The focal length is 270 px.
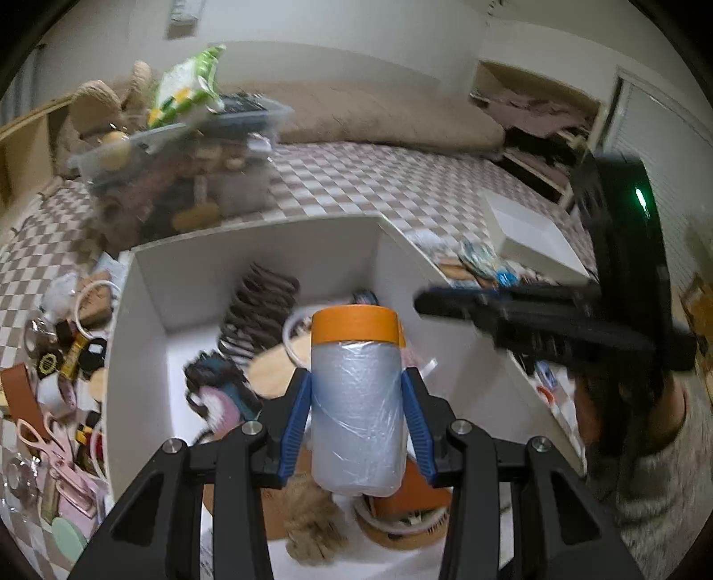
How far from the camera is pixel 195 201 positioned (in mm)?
386

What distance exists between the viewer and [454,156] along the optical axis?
1051 mm

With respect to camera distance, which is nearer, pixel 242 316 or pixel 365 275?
pixel 242 316

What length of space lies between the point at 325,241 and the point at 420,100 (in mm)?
1182

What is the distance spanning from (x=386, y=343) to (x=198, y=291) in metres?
0.22

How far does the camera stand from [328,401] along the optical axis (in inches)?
4.21

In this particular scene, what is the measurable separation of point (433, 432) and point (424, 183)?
0.80 meters

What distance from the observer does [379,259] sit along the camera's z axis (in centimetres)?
31.6

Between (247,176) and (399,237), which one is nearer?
(399,237)

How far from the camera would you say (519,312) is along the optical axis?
11.3cm

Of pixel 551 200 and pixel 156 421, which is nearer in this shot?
pixel 156 421

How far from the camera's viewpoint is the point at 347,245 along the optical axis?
11.70 inches

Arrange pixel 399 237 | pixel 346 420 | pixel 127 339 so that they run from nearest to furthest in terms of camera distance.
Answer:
pixel 346 420
pixel 127 339
pixel 399 237

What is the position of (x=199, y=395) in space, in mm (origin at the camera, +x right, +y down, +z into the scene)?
(-136, 78, 206)

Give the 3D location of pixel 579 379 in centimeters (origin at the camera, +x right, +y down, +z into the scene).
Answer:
(13.4, 4.3, 11.8)

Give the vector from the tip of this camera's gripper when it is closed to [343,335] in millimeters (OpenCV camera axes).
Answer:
(-4, -23, -18)

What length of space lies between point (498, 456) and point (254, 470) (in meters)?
0.07

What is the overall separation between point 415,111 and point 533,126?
0.63m

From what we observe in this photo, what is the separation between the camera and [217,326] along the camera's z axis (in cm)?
28.3

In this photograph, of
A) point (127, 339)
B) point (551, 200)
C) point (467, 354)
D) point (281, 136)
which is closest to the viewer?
point (127, 339)

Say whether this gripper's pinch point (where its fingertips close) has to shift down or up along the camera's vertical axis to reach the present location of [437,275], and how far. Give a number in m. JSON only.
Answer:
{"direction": "up", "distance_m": 0.062}

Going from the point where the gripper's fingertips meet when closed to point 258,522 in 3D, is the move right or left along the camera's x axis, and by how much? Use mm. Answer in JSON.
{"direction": "left", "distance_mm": 22}

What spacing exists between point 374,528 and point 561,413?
0.29 meters

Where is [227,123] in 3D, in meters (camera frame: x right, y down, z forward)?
(-0.185, -0.267, 0.303)

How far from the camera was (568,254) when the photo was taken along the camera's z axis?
1.896 feet

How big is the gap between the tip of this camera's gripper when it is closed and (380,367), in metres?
0.03

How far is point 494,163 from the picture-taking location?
1.16 meters
